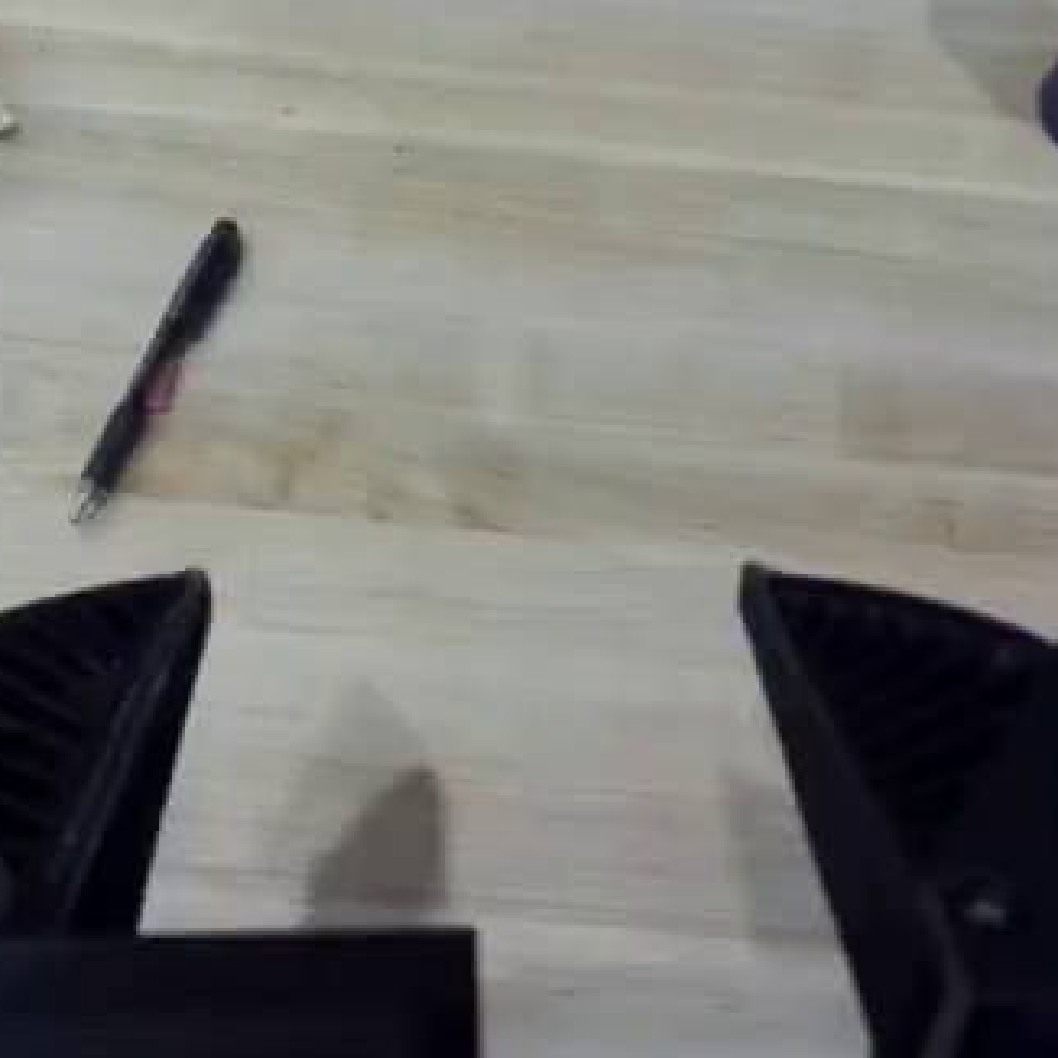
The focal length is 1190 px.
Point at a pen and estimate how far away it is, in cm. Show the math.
Location: (202, 283)
Edge pixels: (78, 523), (236, 228)
Apparent size = √((236 − 78)² + (523 − 228)²) = 335 px
Real size ≈ 13.8 cm
Distance = focal length × real size ÷ apparent size = 1190 × 13.8 ÷ 335 = 49.0 cm
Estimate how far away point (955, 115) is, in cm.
54.1
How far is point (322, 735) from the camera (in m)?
0.417
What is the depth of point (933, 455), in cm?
46.9
